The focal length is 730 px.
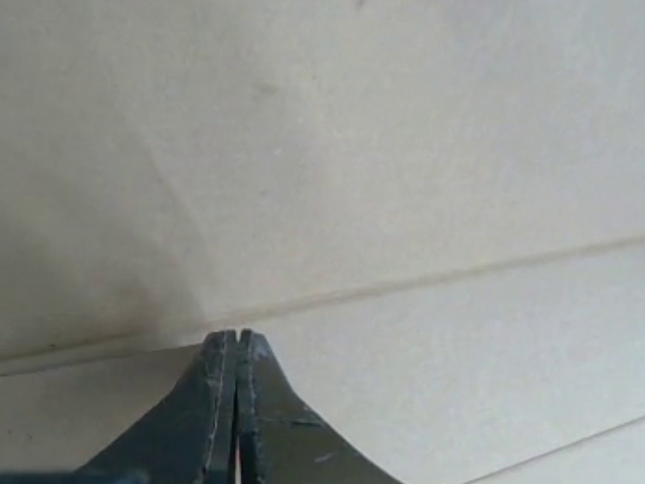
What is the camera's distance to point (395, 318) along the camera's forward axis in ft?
0.646

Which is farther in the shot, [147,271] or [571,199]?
[571,199]

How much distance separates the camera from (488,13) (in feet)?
0.637

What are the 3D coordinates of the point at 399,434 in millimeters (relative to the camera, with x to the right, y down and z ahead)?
(20, 52, 196)

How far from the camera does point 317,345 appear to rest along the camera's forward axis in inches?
7.14

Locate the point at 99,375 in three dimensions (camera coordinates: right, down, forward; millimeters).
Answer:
(-47, 28, 148)

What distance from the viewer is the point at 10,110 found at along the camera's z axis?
13.4 centimetres

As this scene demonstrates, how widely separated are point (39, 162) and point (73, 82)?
0.057 feet

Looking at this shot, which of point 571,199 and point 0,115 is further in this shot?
point 571,199

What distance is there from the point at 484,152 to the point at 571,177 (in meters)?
0.034

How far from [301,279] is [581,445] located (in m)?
0.118

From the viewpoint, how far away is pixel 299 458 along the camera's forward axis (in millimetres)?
84

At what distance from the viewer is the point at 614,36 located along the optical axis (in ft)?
0.713

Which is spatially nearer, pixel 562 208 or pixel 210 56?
pixel 210 56

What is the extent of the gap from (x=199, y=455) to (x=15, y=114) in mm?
85

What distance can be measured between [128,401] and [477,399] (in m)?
0.104

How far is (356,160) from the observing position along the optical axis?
0.185m

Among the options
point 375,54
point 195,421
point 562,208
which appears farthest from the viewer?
point 562,208

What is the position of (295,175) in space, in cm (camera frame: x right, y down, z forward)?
(-0.7, -1.6, 17.6)

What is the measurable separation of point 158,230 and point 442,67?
8.6cm

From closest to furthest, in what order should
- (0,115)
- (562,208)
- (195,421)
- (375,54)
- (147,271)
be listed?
(195,421) → (0,115) → (147,271) → (375,54) → (562,208)

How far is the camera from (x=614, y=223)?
0.235 meters

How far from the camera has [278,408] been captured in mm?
102
